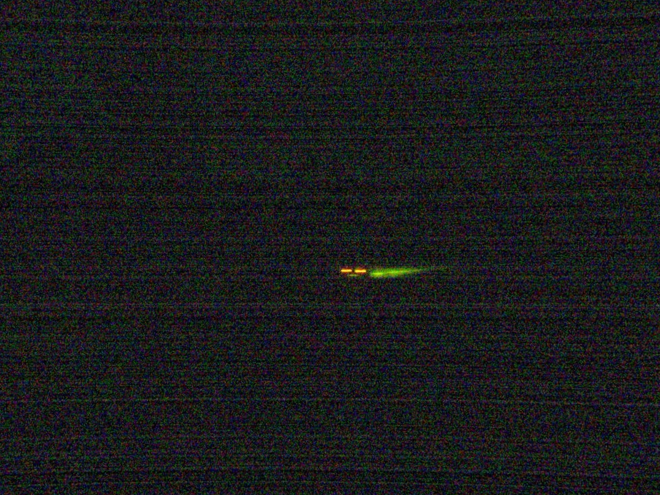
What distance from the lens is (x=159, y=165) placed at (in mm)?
43795

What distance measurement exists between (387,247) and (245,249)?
30.0 m

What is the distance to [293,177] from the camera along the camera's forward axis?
254 ft

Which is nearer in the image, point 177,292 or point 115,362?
point 115,362

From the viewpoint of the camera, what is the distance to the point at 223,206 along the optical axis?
1927 inches

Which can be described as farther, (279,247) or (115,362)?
(279,247)

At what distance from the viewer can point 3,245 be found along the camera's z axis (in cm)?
1848

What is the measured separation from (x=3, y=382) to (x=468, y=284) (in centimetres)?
4517

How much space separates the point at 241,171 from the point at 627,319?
62530mm

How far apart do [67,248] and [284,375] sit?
53.0 feet

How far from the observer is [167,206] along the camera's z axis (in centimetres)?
4461

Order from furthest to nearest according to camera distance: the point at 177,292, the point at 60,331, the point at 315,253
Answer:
the point at 315,253 > the point at 177,292 > the point at 60,331

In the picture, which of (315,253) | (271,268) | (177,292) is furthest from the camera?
(315,253)

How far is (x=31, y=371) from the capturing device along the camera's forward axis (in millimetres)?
7133

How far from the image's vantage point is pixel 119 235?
20815mm

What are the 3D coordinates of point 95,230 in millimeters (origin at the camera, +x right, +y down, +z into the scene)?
(-8372, -587, 20699)

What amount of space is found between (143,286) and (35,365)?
39.2ft

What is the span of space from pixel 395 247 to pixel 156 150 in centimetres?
4306

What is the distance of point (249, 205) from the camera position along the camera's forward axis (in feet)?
212

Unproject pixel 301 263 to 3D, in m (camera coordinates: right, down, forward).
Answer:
(-3.05, 1.51, 60.72)

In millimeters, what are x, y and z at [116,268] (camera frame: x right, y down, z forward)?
(-7172, 669, 19456)

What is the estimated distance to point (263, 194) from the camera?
75.7 m

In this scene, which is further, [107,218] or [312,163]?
[312,163]
